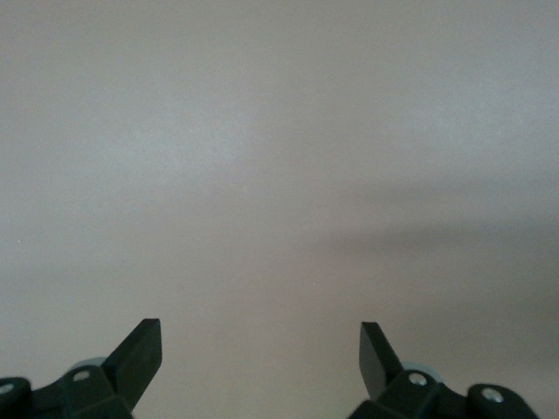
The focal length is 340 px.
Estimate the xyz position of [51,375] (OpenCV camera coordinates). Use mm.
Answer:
(-447, 316, 651)

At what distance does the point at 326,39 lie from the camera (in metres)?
0.557

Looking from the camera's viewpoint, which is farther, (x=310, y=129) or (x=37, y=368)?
(x=37, y=368)

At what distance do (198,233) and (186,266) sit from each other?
0.066 m

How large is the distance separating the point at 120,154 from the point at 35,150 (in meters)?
0.157

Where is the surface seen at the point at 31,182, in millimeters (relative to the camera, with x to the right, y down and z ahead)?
(-453, -57, 606)

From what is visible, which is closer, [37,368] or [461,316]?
[461,316]

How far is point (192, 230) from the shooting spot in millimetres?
606

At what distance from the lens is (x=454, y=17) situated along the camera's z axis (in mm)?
545

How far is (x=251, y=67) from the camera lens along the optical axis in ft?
1.862

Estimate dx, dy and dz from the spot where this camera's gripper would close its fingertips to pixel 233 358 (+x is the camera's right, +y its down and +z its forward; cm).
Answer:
(-8.1, 21.0, 46.7)

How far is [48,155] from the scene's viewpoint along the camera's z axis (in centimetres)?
59.9

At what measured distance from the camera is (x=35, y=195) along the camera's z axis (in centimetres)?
60.9

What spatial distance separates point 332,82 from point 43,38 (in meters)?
0.499

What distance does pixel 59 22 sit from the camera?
0.570 meters

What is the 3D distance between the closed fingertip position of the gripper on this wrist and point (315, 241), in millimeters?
441

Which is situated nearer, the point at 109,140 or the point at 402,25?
the point at 402,25

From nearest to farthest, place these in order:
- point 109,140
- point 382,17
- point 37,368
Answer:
point 382,17, point 109,140, point 37,368

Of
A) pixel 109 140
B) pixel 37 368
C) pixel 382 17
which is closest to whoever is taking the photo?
pixel 382 17

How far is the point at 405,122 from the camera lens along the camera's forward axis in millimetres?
569

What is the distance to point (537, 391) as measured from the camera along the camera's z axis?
613 mm

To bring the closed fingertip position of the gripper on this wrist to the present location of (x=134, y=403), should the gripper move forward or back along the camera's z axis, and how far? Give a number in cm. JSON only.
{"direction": "back", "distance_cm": 3.6}

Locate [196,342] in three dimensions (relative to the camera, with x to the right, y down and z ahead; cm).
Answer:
(-16.1, 24.2, 63.1)

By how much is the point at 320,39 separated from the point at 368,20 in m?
0.084

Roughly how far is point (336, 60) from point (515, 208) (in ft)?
1.300

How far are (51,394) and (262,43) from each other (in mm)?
573

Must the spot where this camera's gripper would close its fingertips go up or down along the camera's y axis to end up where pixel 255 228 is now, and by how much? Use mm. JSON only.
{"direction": "up", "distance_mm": 36}
